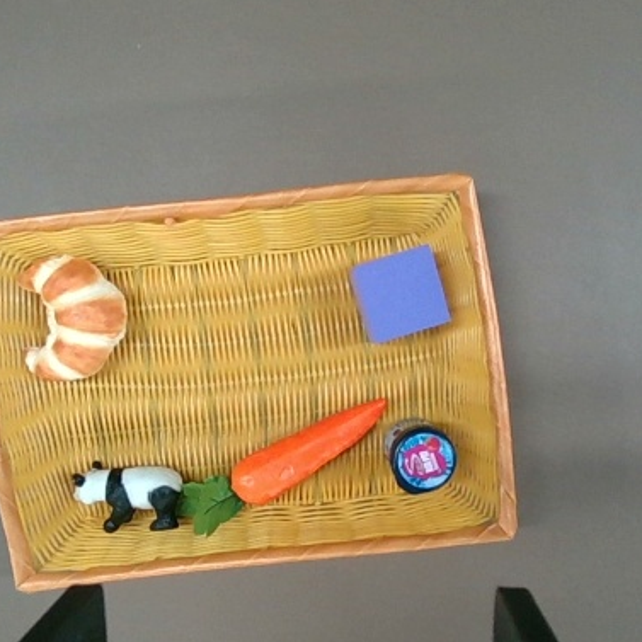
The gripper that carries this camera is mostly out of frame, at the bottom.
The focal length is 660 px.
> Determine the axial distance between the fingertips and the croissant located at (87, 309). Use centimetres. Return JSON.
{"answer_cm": 35.1}
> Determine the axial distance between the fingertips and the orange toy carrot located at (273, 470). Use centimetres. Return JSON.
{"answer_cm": 36.6}
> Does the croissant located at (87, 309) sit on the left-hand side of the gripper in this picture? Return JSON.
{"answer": true}
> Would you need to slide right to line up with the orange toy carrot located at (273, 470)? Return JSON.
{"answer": false}
